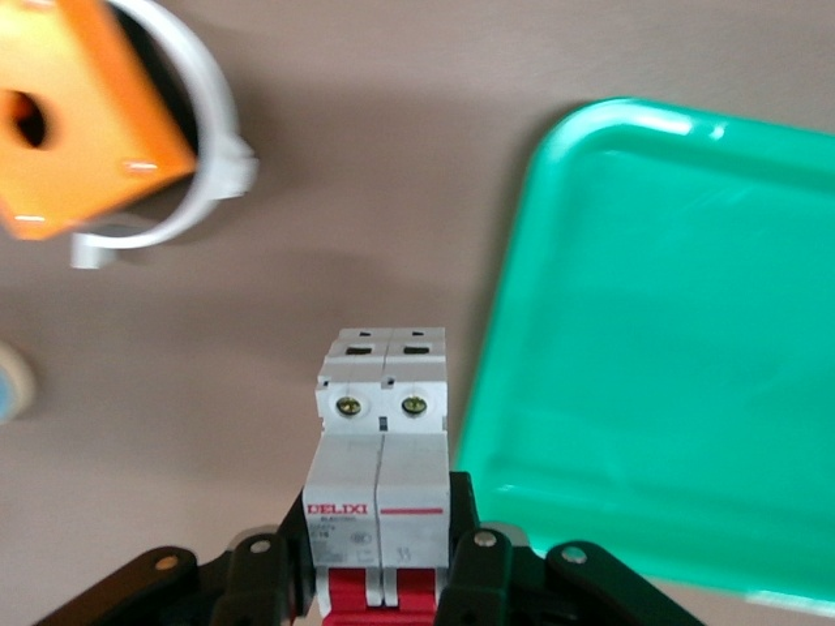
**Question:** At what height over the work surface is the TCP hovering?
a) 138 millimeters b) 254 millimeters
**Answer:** a

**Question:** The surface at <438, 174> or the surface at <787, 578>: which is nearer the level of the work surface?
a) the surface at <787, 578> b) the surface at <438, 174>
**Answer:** b

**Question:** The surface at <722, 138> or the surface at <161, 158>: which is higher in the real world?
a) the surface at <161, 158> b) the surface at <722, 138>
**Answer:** a

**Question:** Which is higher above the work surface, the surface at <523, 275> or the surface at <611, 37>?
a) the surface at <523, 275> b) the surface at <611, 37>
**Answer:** a

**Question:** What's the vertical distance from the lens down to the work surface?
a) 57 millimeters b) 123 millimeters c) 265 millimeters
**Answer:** c

